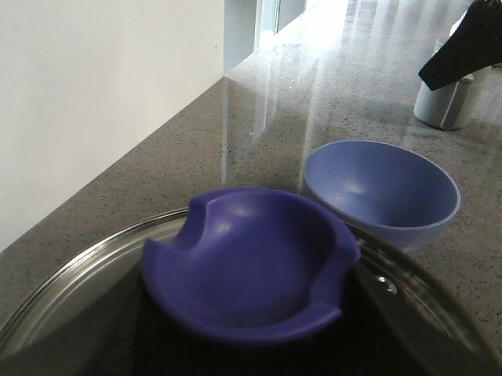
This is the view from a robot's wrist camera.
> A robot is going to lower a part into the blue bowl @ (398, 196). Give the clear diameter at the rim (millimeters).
139
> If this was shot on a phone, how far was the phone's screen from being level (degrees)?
53
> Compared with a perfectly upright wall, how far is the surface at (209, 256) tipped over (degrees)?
73
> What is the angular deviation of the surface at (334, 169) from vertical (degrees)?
23
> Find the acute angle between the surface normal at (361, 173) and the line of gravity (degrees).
65
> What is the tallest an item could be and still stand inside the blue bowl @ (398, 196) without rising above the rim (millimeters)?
58
